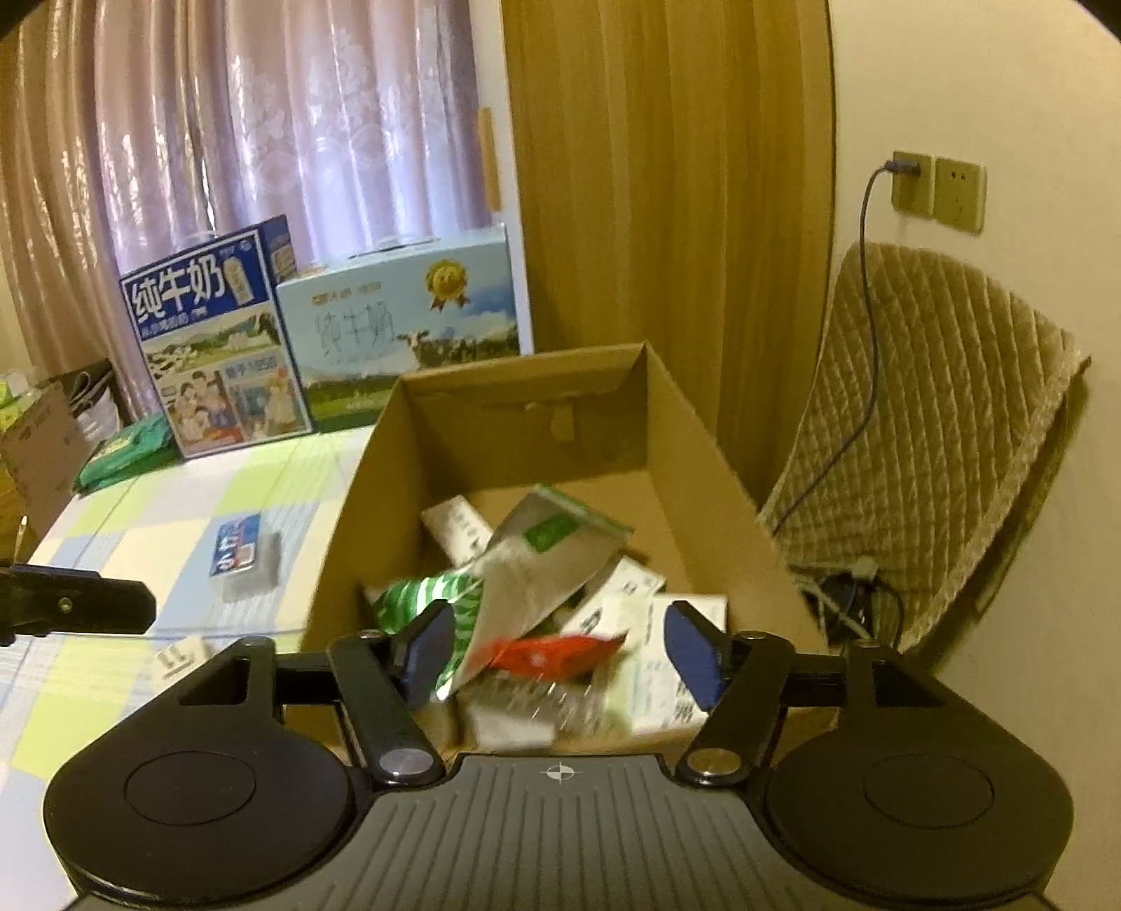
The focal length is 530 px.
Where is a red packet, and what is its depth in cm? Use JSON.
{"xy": [554, 656], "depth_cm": 25.9}
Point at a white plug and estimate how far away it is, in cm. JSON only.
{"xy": [176, 659], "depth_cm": 30.7}
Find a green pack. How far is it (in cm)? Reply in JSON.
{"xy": [127, 456], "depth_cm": 56.5}
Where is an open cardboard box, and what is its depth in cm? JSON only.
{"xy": [701, 449], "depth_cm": 31.2}
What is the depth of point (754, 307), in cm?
76.6
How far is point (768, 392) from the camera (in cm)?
86.6
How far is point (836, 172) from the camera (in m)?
0.64
